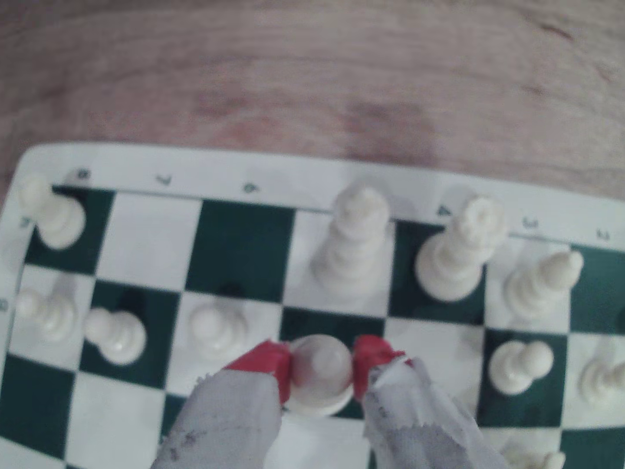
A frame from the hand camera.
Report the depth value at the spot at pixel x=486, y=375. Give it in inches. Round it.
7 inches
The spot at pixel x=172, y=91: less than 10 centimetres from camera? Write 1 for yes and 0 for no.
0
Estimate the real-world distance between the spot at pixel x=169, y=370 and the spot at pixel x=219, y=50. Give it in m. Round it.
0.14 metres
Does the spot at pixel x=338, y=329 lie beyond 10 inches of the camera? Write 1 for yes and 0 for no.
0
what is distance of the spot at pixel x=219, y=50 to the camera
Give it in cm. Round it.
23 centimetres
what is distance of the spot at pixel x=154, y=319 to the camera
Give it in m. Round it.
0.19 metres
